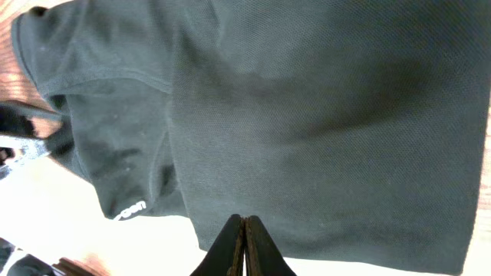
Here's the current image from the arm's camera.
- How far is the black fabric located at (290, 110) from the end of the gripper fingers, in cm?
- About 7.9 centimetres
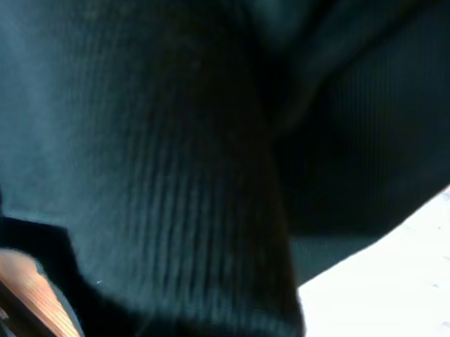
- How far is the black cloth located at (209, 124) from the end of the gripper fingers, in cm?
- About 4.6 centimetres
